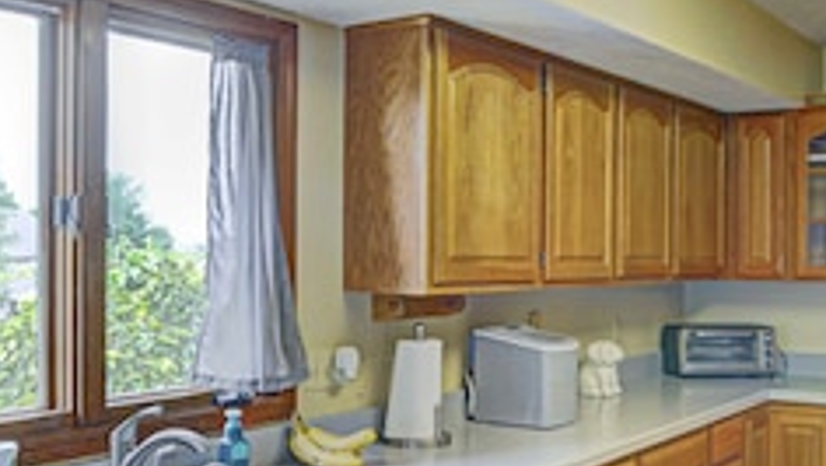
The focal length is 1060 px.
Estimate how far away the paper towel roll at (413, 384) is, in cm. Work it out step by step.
Endpoints: (417, 337), (410, 444)
Physical size ≈ 30.0 cm
Apparent size = √((417 − 410)² + (444 − 337)²) = 107 px
Depth = focal length × physical size ÷ apparent size = 1060 × 30.0 ÷ 107 = 297.2 cm
